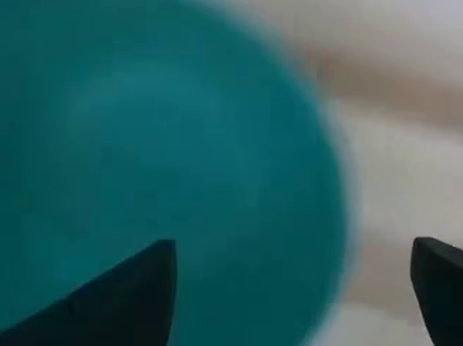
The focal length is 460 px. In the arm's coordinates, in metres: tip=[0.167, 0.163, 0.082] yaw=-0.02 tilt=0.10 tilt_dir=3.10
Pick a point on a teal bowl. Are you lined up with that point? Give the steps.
Teal bowl: pixel (101, 122)
Where the gripper would land: (297, 160)
Error right in the image ≈ -0.085 m
Error up in the image ≈ 0.007 m
Image right, in the arm's axes = (cos(yaw), sin(yaw)) = (cos(-0.02), sin(-0.02)) = (1.000, -0.020)
Image up, in the arm's axes = (-sin(yaw), cos(yaw)) = (0.020, 1.000)
Move = error right × image right + error up × image up = -0.085 × (1.000, -0.020) + 0.007 × (0.020, 1.000) = (-0.085, 0.009) m
New position = tip + move = (0.167, 0.163) + (-0.085, 0.009) = (0.082, 0.172) m
Length of the move = √((-0.085)² + 0.009²) = 0.085 m
Lined up (within 0.02 m)? 0.085 ≥ 0.02, so no
